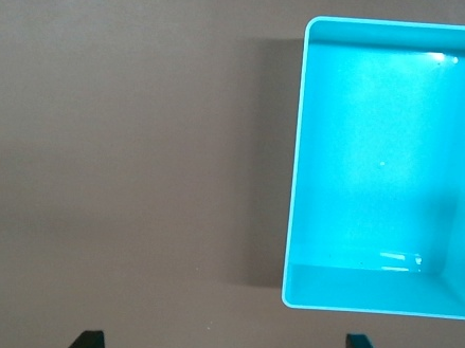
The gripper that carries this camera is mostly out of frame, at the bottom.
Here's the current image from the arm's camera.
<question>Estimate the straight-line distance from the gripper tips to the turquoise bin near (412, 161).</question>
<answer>Around 437 mm</answer>
